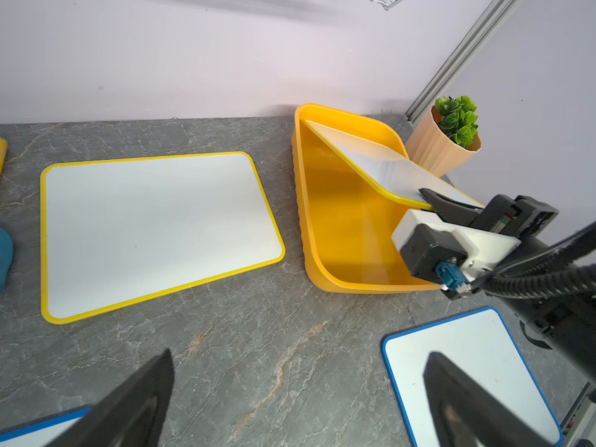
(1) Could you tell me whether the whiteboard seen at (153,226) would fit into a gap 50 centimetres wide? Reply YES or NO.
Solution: YES
